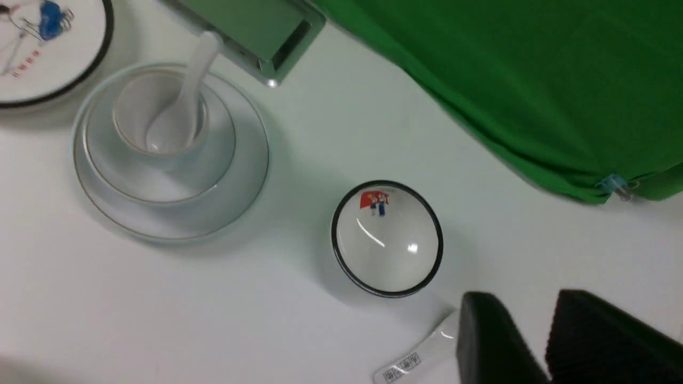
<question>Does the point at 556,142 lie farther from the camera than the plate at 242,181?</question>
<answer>Yes</answer>
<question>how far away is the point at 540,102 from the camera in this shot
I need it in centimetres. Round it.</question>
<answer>52</answer>
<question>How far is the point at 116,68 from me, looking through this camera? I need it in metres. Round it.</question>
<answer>0.49</answer>
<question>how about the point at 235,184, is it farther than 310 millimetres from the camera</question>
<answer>Yes</answer>
